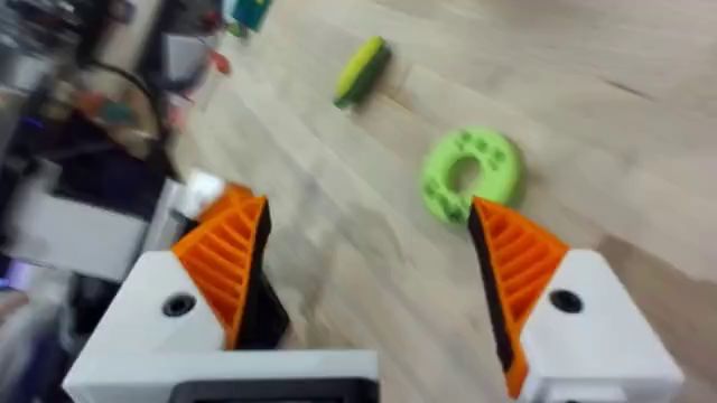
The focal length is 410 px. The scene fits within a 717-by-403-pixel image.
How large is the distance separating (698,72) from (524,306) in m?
0.236

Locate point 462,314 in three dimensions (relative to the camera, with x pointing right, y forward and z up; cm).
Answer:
(8.3, 34.4, -10.0)

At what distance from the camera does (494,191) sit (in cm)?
32.4

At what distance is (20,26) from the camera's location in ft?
8.416

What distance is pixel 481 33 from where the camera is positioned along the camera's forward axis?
0.386 m

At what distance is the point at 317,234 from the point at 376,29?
0.258 metres

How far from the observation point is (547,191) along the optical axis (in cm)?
31.4

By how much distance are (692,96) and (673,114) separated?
0.046 feet

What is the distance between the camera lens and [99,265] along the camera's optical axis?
0.356 m

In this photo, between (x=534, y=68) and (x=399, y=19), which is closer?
(x=534, y=68)

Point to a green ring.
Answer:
[471, 172]

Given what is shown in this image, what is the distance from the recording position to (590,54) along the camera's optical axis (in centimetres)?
31.0

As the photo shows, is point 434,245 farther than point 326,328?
No

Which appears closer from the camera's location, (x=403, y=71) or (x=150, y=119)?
(x=403, y=71)

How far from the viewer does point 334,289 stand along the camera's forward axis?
1.505ft

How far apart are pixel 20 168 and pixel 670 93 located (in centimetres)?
48.1

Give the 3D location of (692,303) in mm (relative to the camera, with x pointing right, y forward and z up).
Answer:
(195, 242, -64)

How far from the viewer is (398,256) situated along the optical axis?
404 millimetres
